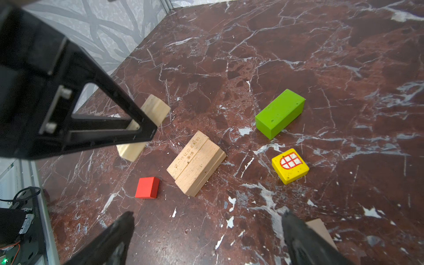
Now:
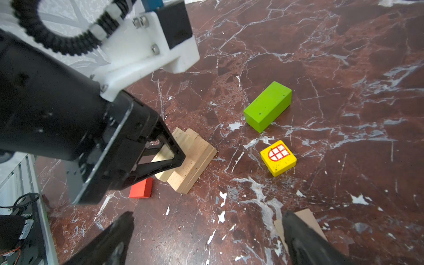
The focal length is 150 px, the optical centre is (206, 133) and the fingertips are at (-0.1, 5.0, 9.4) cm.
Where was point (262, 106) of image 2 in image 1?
[275, 113]
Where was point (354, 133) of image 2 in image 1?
[367, 145]
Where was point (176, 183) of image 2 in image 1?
[185, 186]
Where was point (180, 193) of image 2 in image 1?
[188, 195]
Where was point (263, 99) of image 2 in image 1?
[276, 106]
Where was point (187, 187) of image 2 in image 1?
[195, 190]
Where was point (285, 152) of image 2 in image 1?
[298, 161]
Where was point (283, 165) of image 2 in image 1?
[296, 174]
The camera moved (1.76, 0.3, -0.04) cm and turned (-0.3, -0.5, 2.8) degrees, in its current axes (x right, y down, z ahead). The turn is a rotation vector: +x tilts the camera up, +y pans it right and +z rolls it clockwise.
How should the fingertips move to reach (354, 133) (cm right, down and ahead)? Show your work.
Same point in image 1: (367, 145)
Lens distortion: small
Corrected for the turn = (367, 145) rotated by (0.3, 0.5, -2.8) degrees = (370, 136)
Disparity in x = 370 - 354 = 16 px
Pixels from centre = 370 - 206 = 164 px
Depth = (focal length * move right - pixels from centre * move ahead) / disparity = (150 * 1.76 - 164 * (-0.04)) / 16 = (264 - (-6.56)) / 16 = 270.56 / 16 = 16.9 cm
Right of the camera: about 16.9 cm
Down from the camera: about -0.1 cm
Offset = (right, down, depth) - fingertips = (16.9, -0.1, 16.9) - (-0.1, 5.0, 9.4) = (17.0, -5.1, 7.5) cm
Between the fingers? no
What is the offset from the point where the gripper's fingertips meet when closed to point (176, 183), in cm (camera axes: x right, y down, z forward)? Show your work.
Same point in image 1: (185, 186)
Lens distortion: small
Corrected for the turn = (185, 186) rotated by (0.3, 0.5, -2.8) degrees = (189, 186)
Disparity in x = 189 - 176 = 13 px
Pixels from centre = 189 - 206 = -17 px
Depth = (focal length * move right - pixels from centre * move ahead) / disparity = (150 * 1.76 - (-17) * (-0.04)) / 13 = (264 - 0.68) / 13 = 263.32 / 13 = 20.3 cm
Right of the camera: about -4.1 cm
Down from the camera: about 6.4 cm
Offset = (right, down, depth) - fingertips = (-4.1, 6.4, 20.3) - (-0.1, 5.0, 9.4) = (-4.0, 1.4, 10.9) cm
Between the fingers? no
